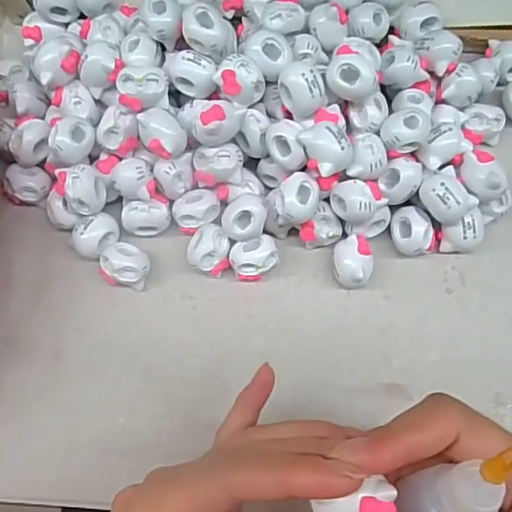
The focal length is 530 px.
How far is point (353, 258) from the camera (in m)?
0.269
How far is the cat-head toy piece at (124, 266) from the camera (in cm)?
28.1
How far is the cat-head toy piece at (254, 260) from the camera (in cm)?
28.1
